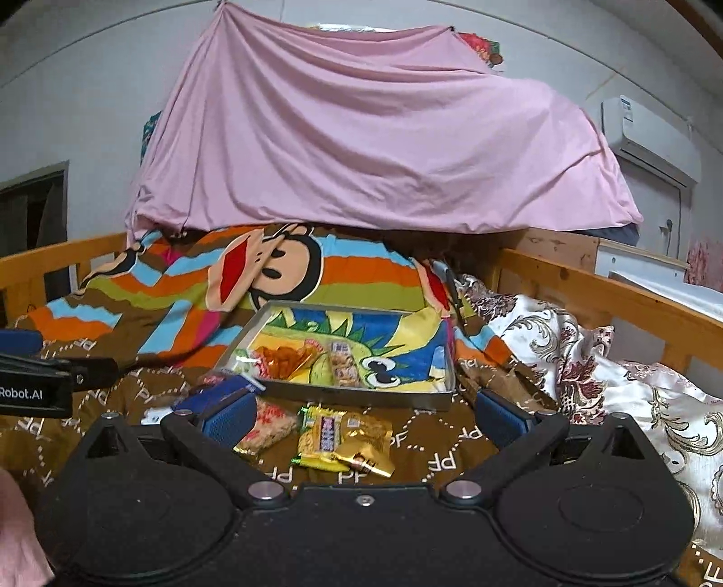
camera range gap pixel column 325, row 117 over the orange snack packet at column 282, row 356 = 368 mm.
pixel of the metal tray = column 361, row 393
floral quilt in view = Yes.
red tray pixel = Not in frame.
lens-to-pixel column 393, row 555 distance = 41 mm.
